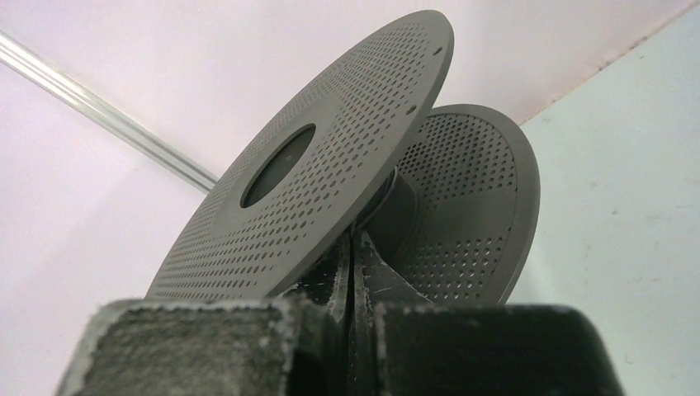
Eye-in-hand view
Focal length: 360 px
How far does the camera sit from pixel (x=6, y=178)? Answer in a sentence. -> The z-distance from the camera to pixel (x=6, y=178) is 50.7 cm.
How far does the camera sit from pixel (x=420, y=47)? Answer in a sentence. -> The z-distance from the camera to pixel (x=420, y=47) is 13.6 cm.
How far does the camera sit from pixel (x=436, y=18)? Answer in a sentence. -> The z-distance from the camera to pixel (x=436, y=18) is 14.4 cm.
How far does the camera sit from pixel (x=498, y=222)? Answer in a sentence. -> The z-distance from the camera to pixel (x=498, y=222) is 14.8 cm.
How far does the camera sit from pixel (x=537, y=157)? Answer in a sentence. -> The z-distance from the camera to pixel (x=537, y=157) is 51.8 cm.
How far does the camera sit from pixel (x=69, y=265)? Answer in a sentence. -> The z-distance from the camera to pixel (x=69, y=265) is 50.7 cm.
